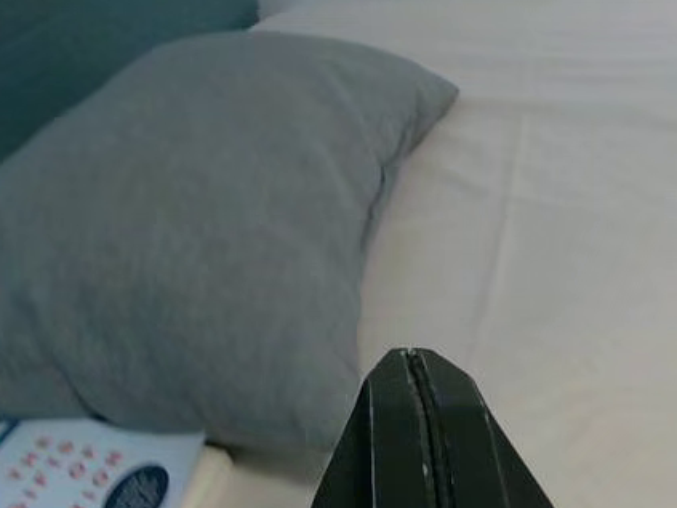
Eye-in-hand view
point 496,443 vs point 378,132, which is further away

point 378,132

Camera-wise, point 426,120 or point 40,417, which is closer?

point 40,417

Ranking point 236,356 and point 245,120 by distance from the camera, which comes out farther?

point 245,120

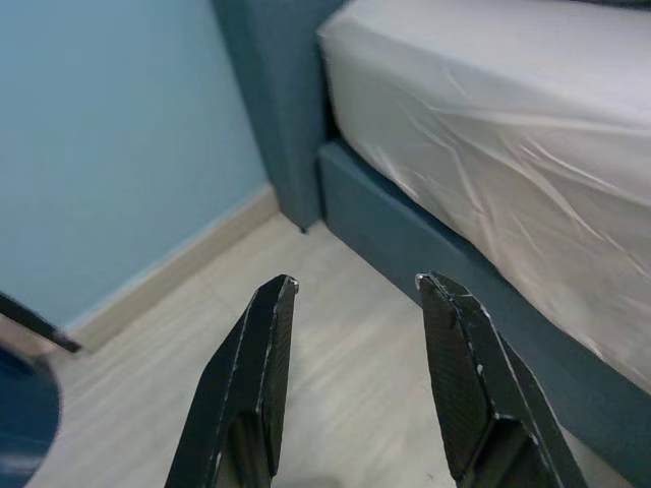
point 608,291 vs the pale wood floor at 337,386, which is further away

the pale wood floor at 337,386

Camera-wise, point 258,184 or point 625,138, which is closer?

point 625,138

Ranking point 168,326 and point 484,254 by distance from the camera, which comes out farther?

point 168,326

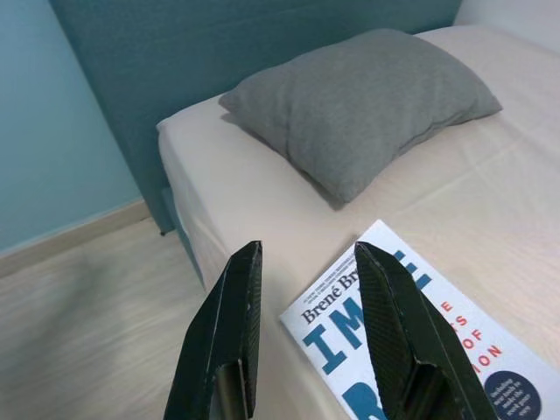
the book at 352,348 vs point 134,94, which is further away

point 134,94

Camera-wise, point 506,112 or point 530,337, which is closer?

point 530,337

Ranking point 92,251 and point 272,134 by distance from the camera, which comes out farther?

point 92,251

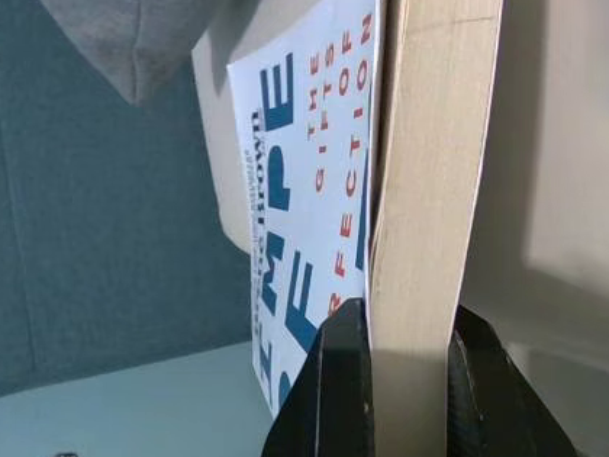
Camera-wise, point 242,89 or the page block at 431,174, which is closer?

the page block at 431,174

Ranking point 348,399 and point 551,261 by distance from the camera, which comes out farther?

point 551,261

